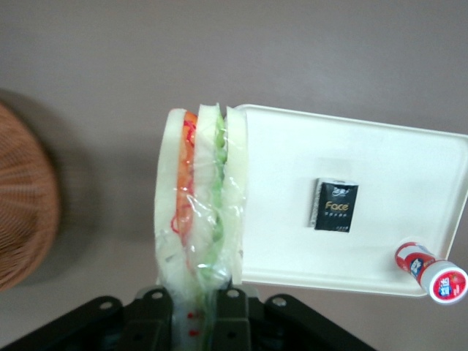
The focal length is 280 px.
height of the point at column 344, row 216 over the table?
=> It's 3.5 cm up.
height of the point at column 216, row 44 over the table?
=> It's 0.0 cm up.
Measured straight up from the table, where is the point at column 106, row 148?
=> Its height is 0.0 cm.
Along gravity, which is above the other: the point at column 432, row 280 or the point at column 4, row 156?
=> The point at column 432, row 280 is higher.
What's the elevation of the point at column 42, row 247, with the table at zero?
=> It's 5.5 cm up.
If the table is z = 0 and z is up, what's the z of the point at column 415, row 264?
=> Its height is 4.9 cm.
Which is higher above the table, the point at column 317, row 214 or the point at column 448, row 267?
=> The point at column 448, row 267 is higher.
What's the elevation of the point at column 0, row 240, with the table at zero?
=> It's 1.9 cm up.
